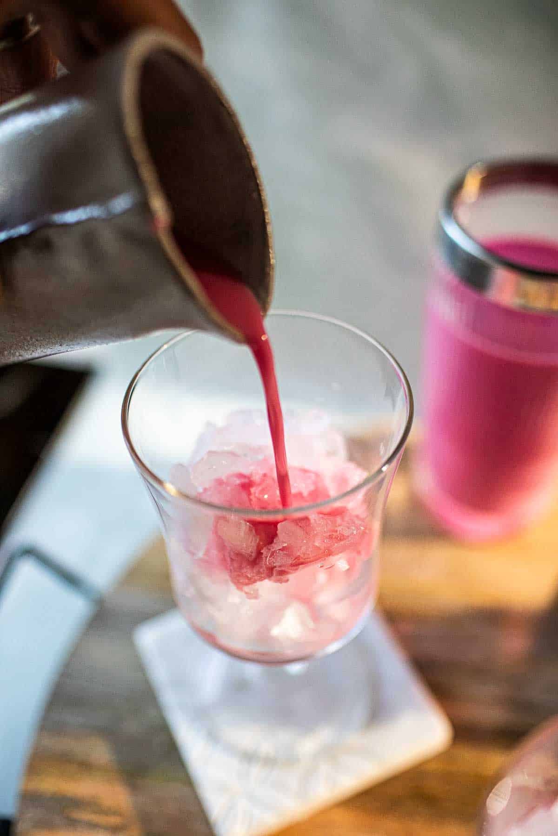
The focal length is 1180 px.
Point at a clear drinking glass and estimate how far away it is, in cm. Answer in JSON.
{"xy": [306, 593], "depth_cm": 33.3}
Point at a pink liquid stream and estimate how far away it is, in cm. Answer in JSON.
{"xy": [255, 341], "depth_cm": 30.6}
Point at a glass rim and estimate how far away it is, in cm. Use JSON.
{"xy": [266, 512], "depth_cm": 30.1}
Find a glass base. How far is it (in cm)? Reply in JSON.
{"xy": [288, 702], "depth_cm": 40.0}
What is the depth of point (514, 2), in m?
0.423
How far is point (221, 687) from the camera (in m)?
0.403
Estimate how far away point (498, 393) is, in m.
0.418
